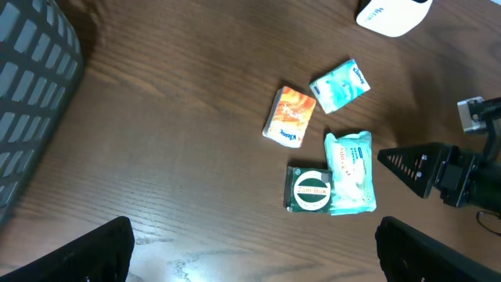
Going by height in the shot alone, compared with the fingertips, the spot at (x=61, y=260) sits lower.
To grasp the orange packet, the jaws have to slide right.
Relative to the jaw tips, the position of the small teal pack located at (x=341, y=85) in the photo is higher.
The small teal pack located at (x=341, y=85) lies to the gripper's right.
